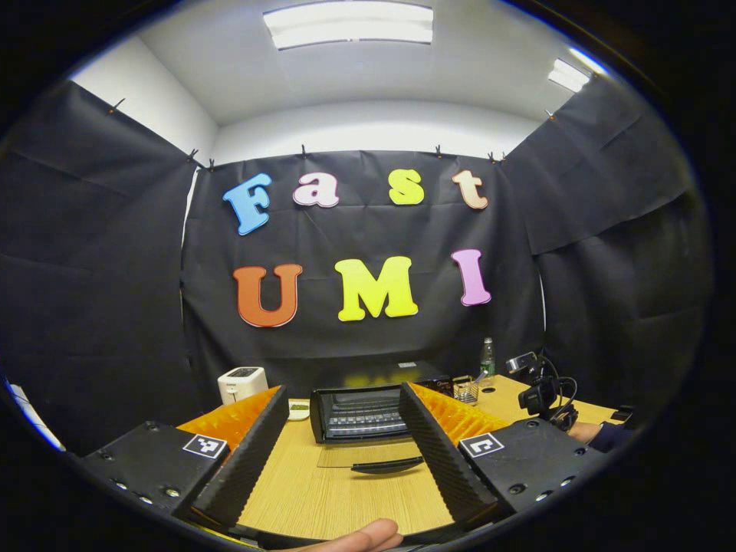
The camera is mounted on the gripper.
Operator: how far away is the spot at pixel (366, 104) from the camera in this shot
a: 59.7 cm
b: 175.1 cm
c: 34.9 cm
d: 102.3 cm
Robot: b
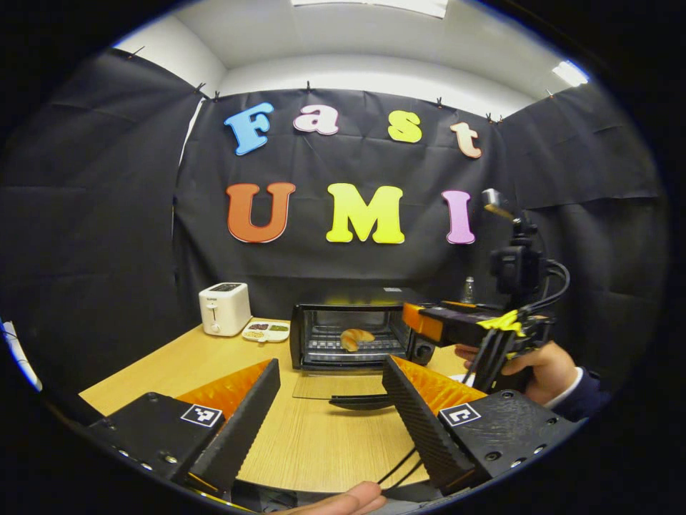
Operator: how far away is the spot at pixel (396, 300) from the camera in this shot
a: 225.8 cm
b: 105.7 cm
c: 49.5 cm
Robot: c
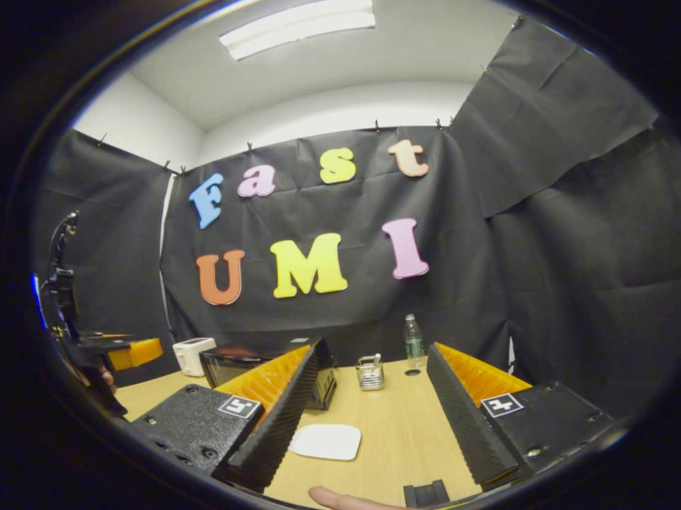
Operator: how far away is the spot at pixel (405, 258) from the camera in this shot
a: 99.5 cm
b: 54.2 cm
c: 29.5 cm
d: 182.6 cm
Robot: a
